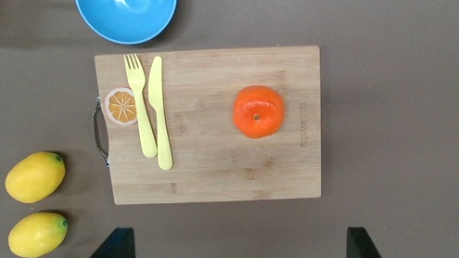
**Question:** Are my fingertips within 64 cm of the orange seen at (258, 109)? (yes/no)
**Answer:** Yes

**Question:** The wooden cutting board seen at (221, 165) within 60 cm of the fingers' ends? (yes/no)
**Answer:** Yes

